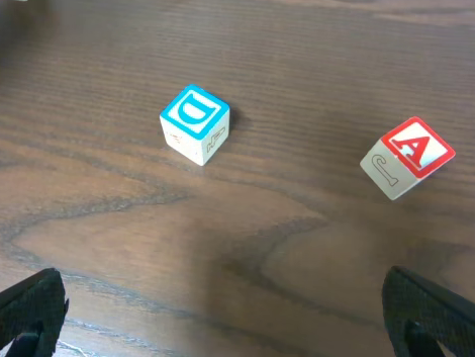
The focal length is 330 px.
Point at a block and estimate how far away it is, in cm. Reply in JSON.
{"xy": [410, 151], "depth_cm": 17.2}
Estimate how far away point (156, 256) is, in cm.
17.7
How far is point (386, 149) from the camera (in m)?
0.174
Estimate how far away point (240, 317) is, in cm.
16.3
